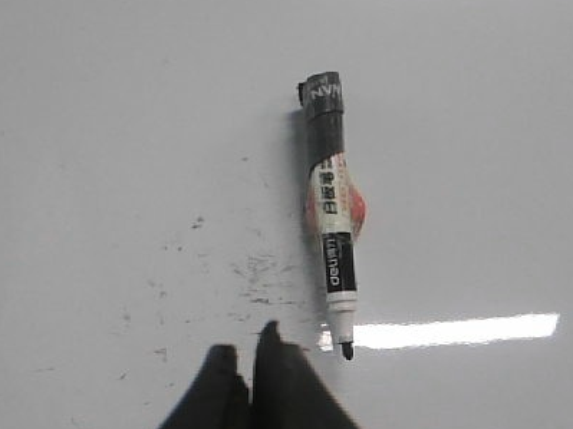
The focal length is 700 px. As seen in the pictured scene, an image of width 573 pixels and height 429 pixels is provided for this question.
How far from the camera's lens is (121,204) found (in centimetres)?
35.4

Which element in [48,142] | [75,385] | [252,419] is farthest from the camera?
[48,142]

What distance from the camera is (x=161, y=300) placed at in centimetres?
34.3

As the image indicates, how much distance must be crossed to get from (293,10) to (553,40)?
13.6 cm

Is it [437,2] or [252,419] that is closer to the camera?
[252,419]

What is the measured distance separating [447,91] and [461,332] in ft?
0.406

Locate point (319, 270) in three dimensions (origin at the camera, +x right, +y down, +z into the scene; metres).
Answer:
(0.016, 0.028, 0.349)

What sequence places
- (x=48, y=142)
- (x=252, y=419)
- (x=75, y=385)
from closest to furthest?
(x=252, y=419)
(x=75, y=385)
(x=48, y=142)

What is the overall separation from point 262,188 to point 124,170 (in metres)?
0.071

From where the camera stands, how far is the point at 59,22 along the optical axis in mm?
376

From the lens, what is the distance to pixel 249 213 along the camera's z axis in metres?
0.355

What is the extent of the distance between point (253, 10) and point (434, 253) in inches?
6.28

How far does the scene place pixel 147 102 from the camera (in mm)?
367

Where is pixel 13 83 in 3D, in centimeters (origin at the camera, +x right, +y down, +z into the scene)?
(-14.3, -6.8, 36.8)

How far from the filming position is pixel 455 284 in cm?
34.7

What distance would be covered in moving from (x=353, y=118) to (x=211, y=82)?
77 mm

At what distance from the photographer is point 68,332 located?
0.339 m

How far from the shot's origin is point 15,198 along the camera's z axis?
35.3 cm

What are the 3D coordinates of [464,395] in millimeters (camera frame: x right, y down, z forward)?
(84, 86, 335)

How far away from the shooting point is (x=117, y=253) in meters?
0.348

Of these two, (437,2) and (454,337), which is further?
(437,2)

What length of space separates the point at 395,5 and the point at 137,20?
13.8 cm

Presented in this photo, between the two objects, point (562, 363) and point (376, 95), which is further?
point (376, 95)
